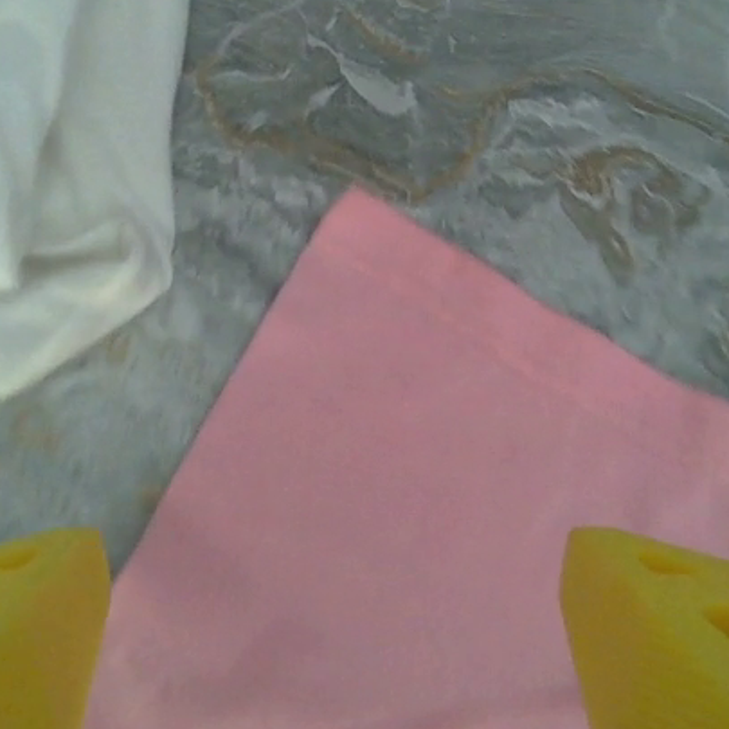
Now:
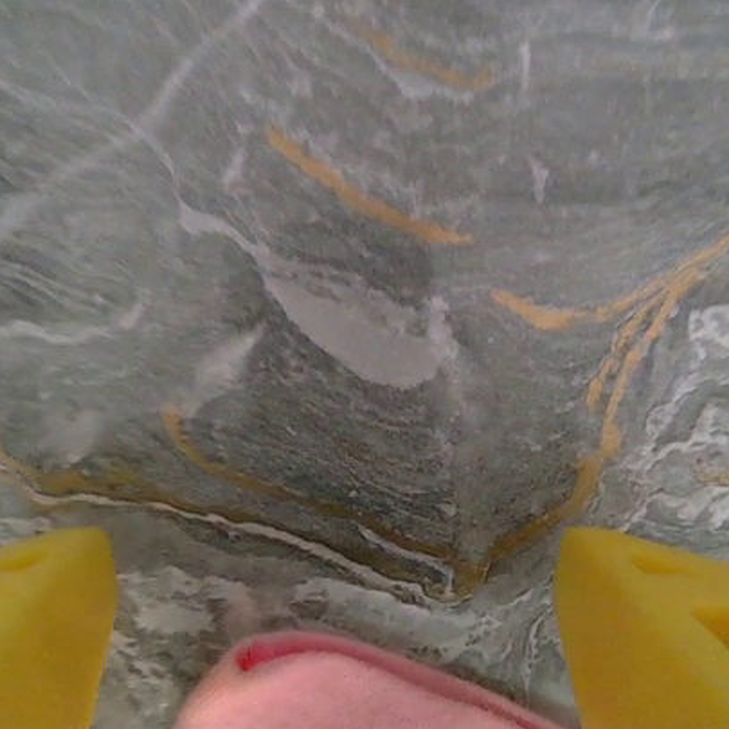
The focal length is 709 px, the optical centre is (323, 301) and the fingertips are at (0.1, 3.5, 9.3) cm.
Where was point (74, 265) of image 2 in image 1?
[262, 51]
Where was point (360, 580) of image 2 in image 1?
[371, 189]
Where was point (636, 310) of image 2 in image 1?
[488, 96]
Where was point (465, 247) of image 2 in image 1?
[421, 64]
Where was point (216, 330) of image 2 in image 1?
[319, 83]
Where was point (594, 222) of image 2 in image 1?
[472, 62]
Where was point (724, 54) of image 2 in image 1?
[523, 7]
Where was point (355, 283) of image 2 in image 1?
[376, 73]
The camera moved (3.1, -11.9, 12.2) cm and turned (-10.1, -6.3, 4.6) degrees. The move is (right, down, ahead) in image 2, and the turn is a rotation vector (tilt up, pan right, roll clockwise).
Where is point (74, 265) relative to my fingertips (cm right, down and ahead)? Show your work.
In image 1: (262, 51)
Lens distortion: small
Corrected for the turn = (262, 51) rotated by (10.1, 6.3, -4.6) degrees = (312, -96)
Disparity in y = -96 − 265 = -361 px
Pixels from centre = -96 − 301 = -397 px
Depth = (focal length × move down − pixels from centre × move ahead) / disparity = (709 × (-11.9) − (-397) × 12.2) / (-361) = (-8437.1 − (-4843.4)) / (-361) = -3593.7 / (-361) = 10.0 cm
Right of the camera = (x − centre x) × depth / focal length = (74 − 323) × 10.0 / 709 = -3.5 cm
Down from the camera = (y − centre y) × depth / focal length = (265 − 301) × 10.0 / 709 = -0.5 cm
Offset = (right, down, depth) − fingertips = (-3.5, -0.5, 10.0) − (0.1, 3.5, 9.3) = (-3.6, -4.0, 0.7) cm
Would the fingertips close on that exact spot? no
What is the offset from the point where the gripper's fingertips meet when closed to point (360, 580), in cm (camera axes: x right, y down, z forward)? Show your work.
In image 1: (371, 189)
Lens distortion: small
Corrected for the turn = (371, 189) rotated by (10.1, 6.3, -4.6) degrees = (439, 46)
Disparity in y = 46 − 580 = -534 px
Pixels from centre = 46 − 301 = -255 px
Depth = (focal length × move down − pixels from centre × move ahead) / disparity = (709 × (-11.9) − (-255) × 12.2) / (-534) = (-8437.1 − (-3111)) / (-534) = -5326.1 / (-534) = 10.0 cm
Right of the camera = (x − centre x) × depth / focal length = (360 − 323) × 10.0 / 709 = 0.5 cm
Down from the camera = (y − centre y) × depth / focal length = (580 − 301) × 10.0 / 709 = 3.9 cm
Offset = (right, down, depth) − fingertips = (0.5, 3.9, 10.0) − (0.1, 3.5, 9.3) = (0.4, 0.4, 0.7) cm
Would the fingertips close on that exact spot? yes
